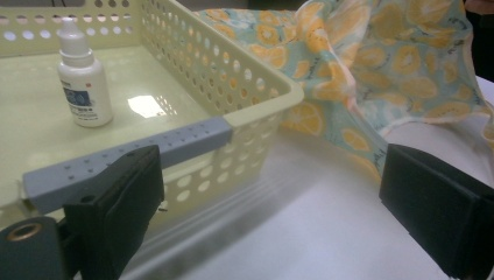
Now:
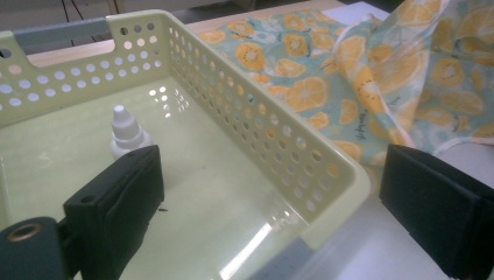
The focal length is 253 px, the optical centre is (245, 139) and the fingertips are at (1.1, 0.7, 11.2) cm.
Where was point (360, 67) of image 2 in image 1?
[314, 19]
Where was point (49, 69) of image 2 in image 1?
[11, 11]
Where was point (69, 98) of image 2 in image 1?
[30, 47]
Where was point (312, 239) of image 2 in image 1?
[234, 119]
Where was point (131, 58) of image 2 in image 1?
[101, 18]
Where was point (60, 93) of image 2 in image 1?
[20, 39]
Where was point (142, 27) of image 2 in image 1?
out of view
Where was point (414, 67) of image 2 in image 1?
[357, 19]
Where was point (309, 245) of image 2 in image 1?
[229, 122]
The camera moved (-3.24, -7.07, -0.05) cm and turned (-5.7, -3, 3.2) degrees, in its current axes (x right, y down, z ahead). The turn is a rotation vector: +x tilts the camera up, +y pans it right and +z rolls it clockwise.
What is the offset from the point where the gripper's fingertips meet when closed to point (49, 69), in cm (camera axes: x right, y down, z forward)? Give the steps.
Match in image 1: (11, 11)
Lens distortion: small
Corrected for the turn = (11, 11) rotated by (5.7, 3, -3.2) degrees = (16, -2)
Parallax in y = -2 - 69 = -71 px
Pixels from centre = -2 - 139 = -141 px
Depth = (focal length * move down - pixels from centre * move ahead) / parallax = (253 * (-7.07) - (-141) * (-0.05)) / (-71) = (-1788.71 - 7.05) / (-71) = -1795.76 / (-71) = 25.3 cm
Right of the camera ≈ -19.9 cm
Down from the camera ≈ -7.1 cm
From the fingertips = (right, down, depth) - fingertips = (-19.9, -7.1, 25.3) - (1.1, 0.7, 11.2) = (-21.0, -7.8, 14.1) cm
Between the fingers? no
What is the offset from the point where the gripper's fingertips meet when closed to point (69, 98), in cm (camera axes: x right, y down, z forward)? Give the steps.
Match in image 1: (30, 47)
Lens distortion: small
Corrected for the turn = (30, 47) rotated by (5.7, 3, -3.2) degrees = (39, 34)
Parallax in y = 34 - 98 = -64 px
Pixels from centre = 34 - 139 = -105 px
Depth = (focal length * move down - pixels from centre * move ahead) / parallax = (253 * (-7.07) - (-105) * (-0.05)) / (-64) = (-1788.71 - 5.25) / (-64) = -1793.96 / (-64) = 28.0 cm
Right of the camera ≈ -19.7 cm
Down from the camera ≈ -4.6 cm
From the fingertips = (right, down, depth) - fingertips = (-19.7, -4.6, 28.0) - (1.1, 0.7, 11.2) = (-20.8, -5.3, 16.8) cm
Between the fingers? no
